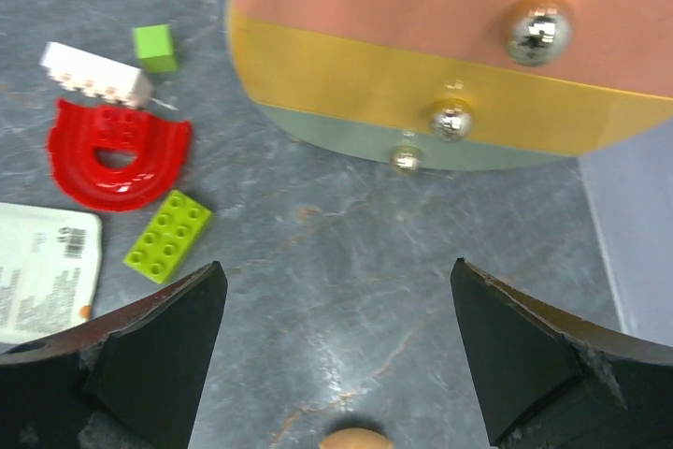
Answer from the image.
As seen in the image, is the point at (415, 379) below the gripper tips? yes
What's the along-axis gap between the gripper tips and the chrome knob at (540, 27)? approximately 5.3cm
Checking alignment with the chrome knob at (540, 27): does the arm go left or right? right
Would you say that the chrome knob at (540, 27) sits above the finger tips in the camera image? yes
